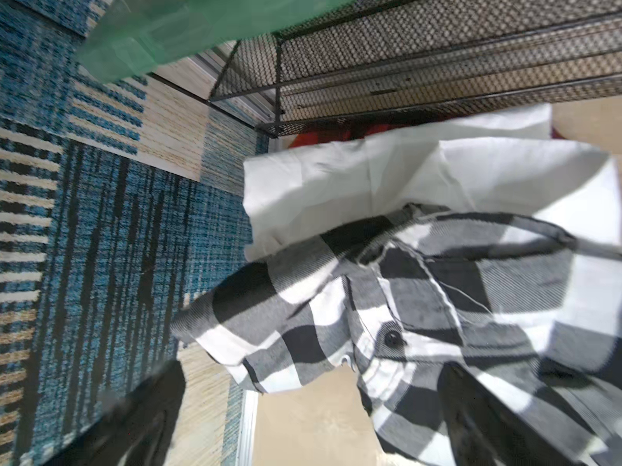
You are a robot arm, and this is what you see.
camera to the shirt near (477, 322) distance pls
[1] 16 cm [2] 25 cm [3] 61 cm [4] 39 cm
1
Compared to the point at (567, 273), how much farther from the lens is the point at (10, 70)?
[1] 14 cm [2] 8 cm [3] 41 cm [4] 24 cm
2
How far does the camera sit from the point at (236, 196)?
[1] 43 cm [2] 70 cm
1
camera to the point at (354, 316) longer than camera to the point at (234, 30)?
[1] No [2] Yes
2
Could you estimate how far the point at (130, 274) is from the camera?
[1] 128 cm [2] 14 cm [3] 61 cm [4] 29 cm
4
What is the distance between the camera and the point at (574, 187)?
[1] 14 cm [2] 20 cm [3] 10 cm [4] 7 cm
1
